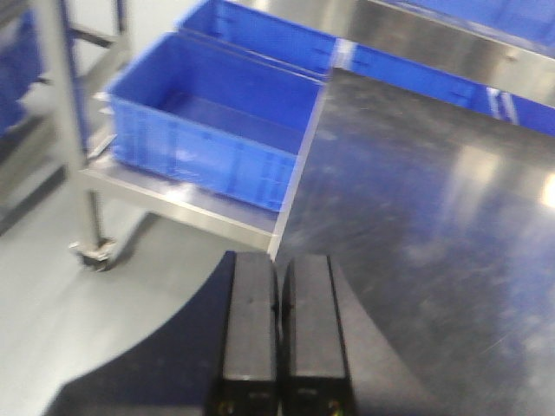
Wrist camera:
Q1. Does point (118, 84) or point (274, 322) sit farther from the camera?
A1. Point (118, 84).

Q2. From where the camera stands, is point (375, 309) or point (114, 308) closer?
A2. Point (375, 309).

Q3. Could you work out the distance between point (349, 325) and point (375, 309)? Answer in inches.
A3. Approximately 9.3 inches.

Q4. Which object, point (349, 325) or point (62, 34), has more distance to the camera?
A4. Point (62, 34).

